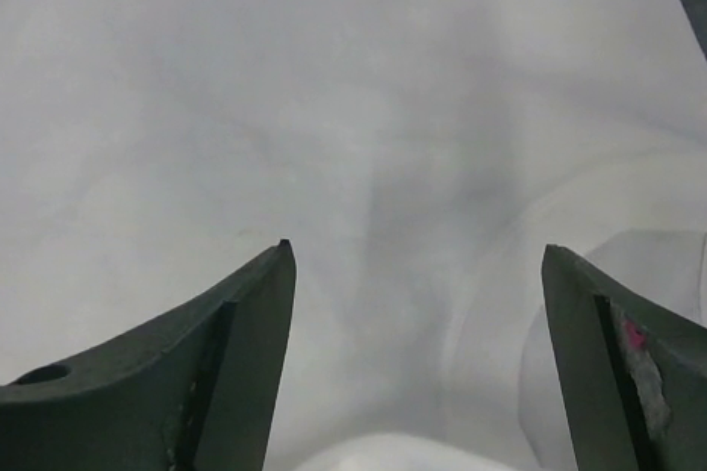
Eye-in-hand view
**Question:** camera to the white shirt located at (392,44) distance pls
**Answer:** The white shirt located at (392,44) sits about 21.2 cm away.

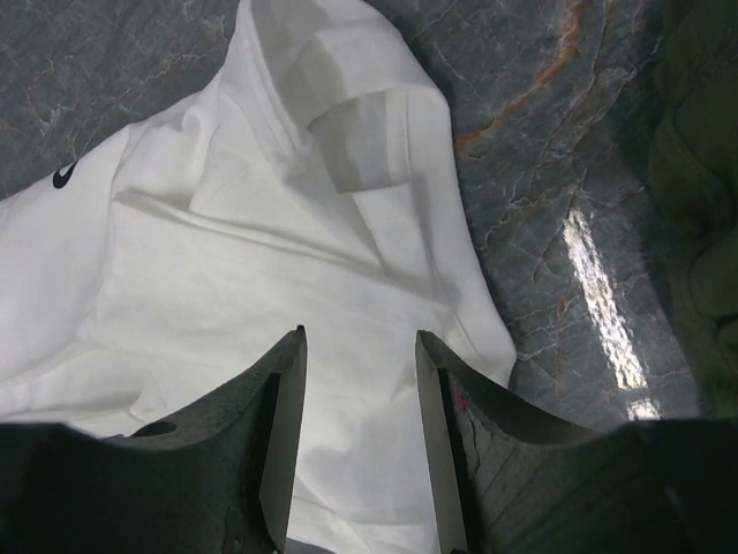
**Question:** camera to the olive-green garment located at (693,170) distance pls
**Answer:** The olive-green garment located at (693,170) sits about 14.4 cm away.

